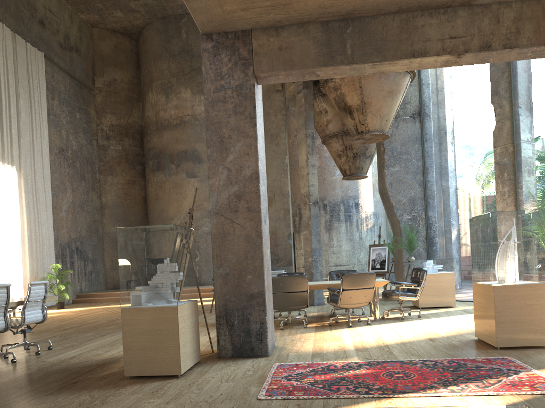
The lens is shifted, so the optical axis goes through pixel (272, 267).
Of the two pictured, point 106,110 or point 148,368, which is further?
point 106,110

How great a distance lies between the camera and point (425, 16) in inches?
207

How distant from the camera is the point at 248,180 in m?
5.50

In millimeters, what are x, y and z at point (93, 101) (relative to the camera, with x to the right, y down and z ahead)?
(-7554, -6989, 19727)

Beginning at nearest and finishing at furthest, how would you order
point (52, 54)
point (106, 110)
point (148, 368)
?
1. point (148, 368)
2. point (52, 54)
3. point (106, 110)

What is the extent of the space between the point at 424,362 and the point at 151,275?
4557 cm

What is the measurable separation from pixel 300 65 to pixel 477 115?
12.3 m

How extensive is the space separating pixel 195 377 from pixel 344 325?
368 cm

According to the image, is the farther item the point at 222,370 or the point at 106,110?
the point at 106,110

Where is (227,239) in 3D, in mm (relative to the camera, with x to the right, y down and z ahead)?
(-532, -329, 5531)

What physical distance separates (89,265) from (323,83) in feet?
41.6

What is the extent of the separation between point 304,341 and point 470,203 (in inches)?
986

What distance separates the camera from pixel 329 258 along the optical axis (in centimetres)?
1872

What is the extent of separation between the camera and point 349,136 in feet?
45.6

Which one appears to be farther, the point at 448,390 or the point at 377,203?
the point at 377,203

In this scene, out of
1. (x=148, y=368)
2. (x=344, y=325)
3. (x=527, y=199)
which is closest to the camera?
(x=148, y=368)

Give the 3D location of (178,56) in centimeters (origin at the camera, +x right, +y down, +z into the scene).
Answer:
(-390, -870, 1929)

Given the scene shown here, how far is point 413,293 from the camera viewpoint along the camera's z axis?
8140mm

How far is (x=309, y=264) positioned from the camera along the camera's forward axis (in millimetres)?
11534

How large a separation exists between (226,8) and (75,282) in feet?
48.3

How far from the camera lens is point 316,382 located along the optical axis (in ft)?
13.7

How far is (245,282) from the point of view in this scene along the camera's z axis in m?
5.51

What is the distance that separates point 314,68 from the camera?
5.39 metres
